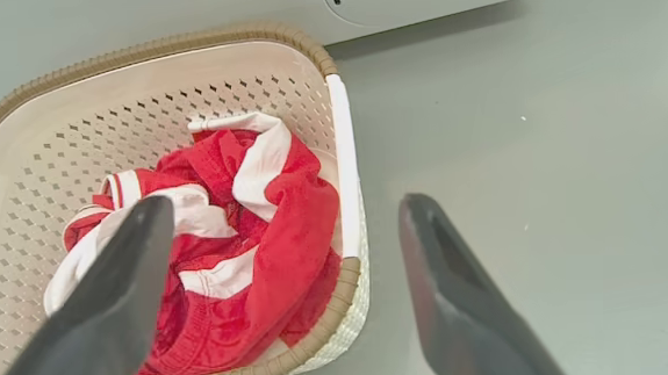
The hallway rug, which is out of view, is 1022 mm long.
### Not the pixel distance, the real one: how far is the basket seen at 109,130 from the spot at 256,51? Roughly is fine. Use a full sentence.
Between the basket seen at 109,130 and the spot at 256,51, the distance is 153 millimeters.

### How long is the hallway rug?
1022 mm

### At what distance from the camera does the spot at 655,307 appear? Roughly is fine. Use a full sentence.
Relative to the camera, the spot at 655,307 sits at a depth of 371 millimeters.

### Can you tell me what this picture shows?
A gripper's two dark fingers reach over a light-coloured basket holding red and white fabric, set on a plain grey-green surface.

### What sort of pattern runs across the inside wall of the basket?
It has rows of small diamond-like holes.

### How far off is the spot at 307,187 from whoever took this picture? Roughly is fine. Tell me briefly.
The spot at 307,187 sits 420 millimeters from the camera.

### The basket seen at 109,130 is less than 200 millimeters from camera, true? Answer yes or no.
No.

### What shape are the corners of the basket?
The corners are rounded.

